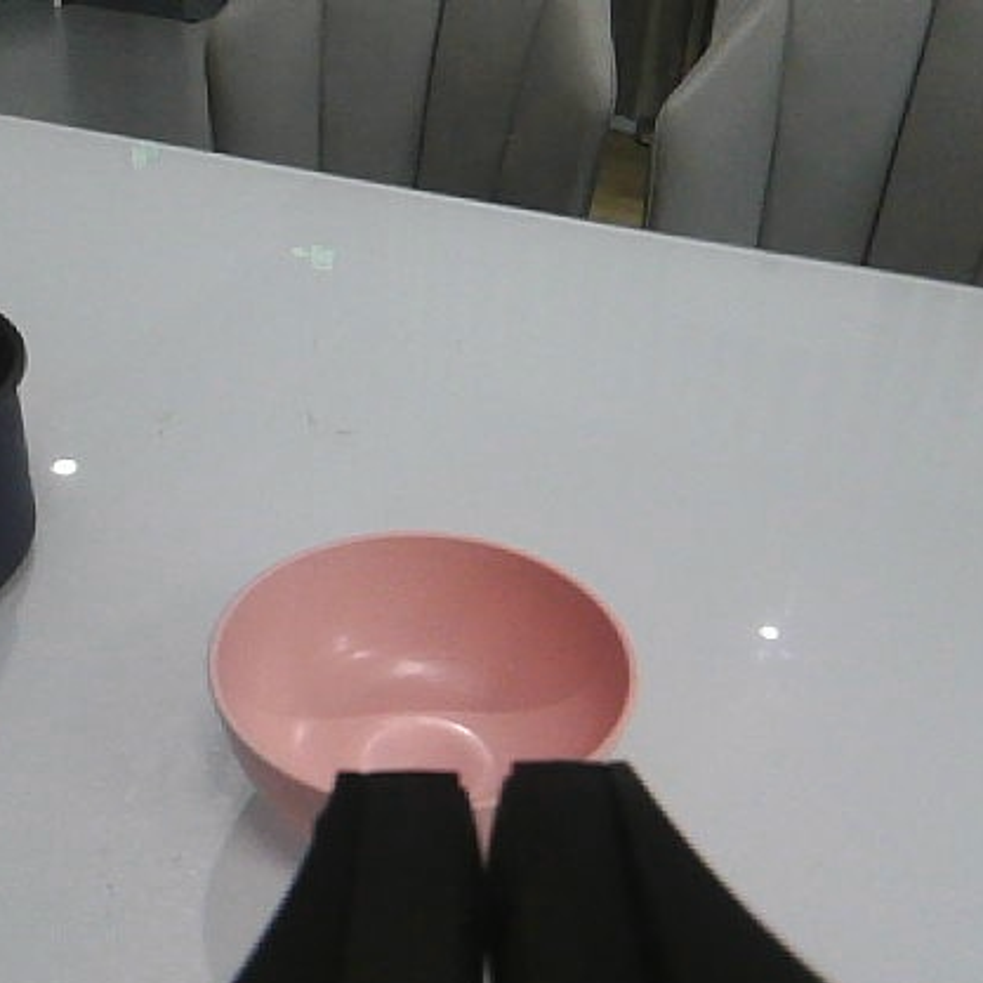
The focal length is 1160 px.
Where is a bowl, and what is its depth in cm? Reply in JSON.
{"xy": [451, 654], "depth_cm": 42.0}
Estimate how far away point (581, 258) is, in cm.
82.4
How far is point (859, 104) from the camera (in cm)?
120.3
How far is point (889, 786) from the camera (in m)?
0.411
